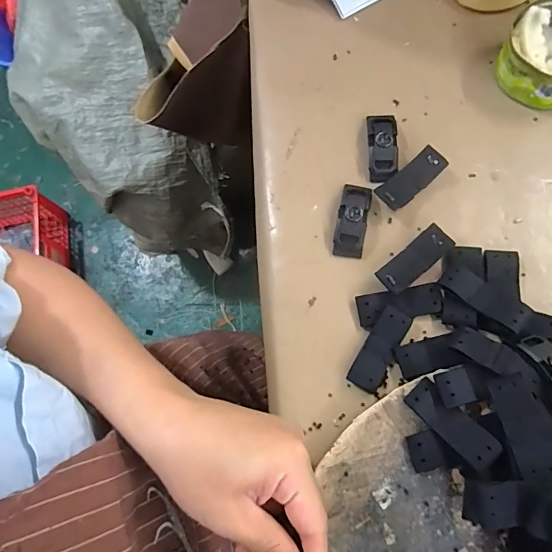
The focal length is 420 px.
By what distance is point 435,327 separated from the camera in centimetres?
33.6

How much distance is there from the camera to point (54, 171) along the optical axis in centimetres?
127.6

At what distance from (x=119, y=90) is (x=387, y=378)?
72.1cm

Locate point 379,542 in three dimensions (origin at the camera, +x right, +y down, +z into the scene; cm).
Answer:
(7.1, 18.2, 28.8)

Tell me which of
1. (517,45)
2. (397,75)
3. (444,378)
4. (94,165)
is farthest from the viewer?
(94,165)

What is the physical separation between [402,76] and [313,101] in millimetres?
89

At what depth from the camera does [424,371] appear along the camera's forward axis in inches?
12.52

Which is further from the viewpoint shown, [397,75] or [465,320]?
[397,75]

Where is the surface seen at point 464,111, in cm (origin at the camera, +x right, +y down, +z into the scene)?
(17.4, -15.2, 38.6)

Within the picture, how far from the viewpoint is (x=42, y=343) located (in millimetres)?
281

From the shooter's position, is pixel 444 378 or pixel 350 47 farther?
pixel 350 47

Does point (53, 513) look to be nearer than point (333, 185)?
Yes

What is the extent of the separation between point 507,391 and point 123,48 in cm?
80.1

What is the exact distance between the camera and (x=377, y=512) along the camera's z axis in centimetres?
29.3

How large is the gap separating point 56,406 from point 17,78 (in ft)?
2.837

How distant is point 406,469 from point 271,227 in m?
0.218

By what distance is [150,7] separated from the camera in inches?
31.88

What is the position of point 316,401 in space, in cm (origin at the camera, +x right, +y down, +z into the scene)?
(3.2, 9.8, 33.0)

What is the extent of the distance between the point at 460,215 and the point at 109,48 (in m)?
0.704

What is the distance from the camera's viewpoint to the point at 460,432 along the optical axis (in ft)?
0.955

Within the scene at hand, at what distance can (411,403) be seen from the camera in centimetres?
30.5

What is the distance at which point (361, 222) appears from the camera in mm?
351

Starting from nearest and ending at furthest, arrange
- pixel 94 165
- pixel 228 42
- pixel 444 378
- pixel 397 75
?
pixel 444 378 < pixel 397 75 < pixel 228 42 < pixel 94 165
